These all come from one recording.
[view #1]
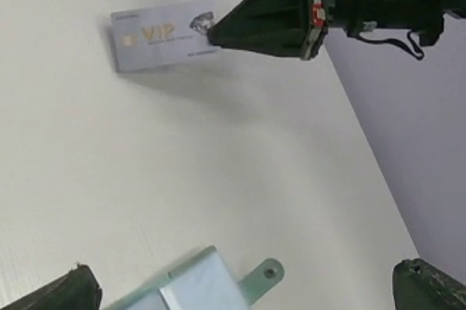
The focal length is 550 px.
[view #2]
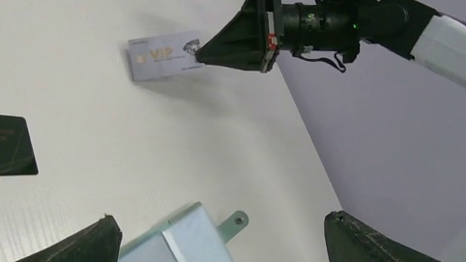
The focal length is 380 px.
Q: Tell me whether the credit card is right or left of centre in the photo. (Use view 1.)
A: left
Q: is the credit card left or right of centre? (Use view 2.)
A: left
